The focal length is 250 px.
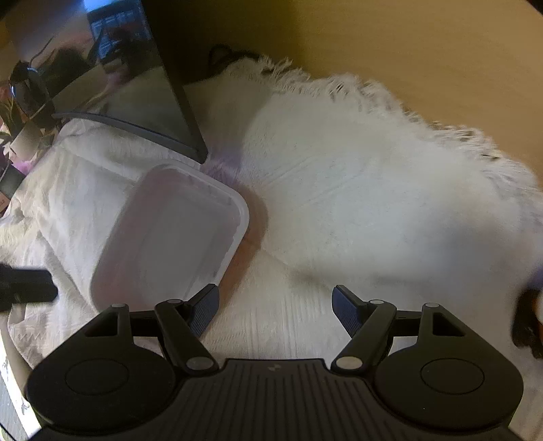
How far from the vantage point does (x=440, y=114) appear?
0.17m

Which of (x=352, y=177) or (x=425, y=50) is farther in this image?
(x=352, y=177)

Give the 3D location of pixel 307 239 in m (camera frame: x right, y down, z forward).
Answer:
(0.031, 0.012, 0.249)

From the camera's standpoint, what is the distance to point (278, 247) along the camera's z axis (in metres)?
0.26

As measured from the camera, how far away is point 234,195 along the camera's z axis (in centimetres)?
25.3

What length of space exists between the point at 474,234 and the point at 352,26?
217 mm

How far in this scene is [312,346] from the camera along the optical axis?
0.22 metres

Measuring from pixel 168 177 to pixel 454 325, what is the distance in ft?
0.88

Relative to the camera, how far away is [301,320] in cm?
23.6

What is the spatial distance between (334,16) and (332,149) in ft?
0.42

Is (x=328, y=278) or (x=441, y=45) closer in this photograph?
(x=441, y=45)

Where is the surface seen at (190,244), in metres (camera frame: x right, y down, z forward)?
(-0.092, 0.018, 0.263)

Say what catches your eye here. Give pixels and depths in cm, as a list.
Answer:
- bare white towel (373,210): 21.9 cm

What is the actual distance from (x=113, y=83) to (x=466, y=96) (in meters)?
0.34

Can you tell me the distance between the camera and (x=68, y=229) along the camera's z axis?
0.32 metres

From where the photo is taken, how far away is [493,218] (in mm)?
178

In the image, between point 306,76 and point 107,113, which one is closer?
point 306,76

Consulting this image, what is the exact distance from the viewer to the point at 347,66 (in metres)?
0.20
